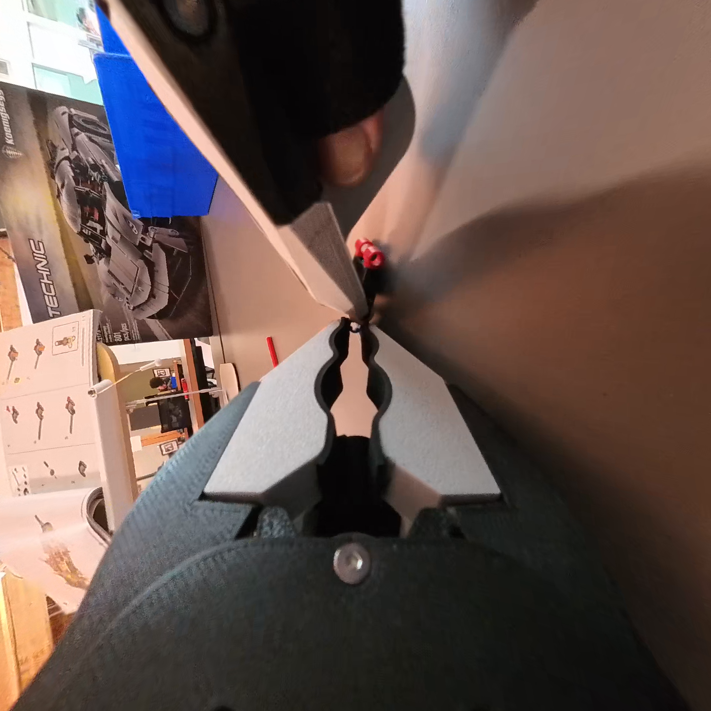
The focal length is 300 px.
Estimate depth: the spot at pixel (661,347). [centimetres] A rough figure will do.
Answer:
around 6 centimeters
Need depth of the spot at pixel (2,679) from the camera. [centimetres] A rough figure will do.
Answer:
around 378 centimeters
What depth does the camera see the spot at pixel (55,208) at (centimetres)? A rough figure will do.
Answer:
around 46 centimeters
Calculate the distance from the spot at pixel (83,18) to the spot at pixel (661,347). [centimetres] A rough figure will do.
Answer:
around 648 centimeters
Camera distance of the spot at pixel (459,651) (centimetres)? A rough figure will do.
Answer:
around 4 centimeters
